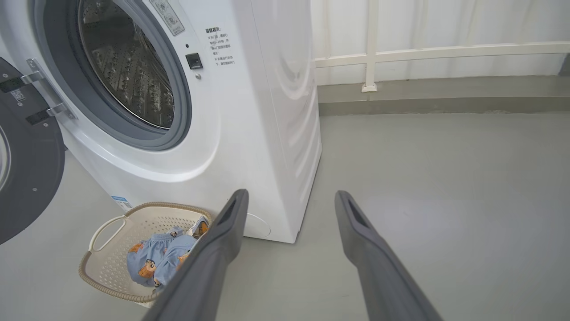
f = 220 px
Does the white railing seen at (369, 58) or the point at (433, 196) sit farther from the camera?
white railing seen at (369, 58)
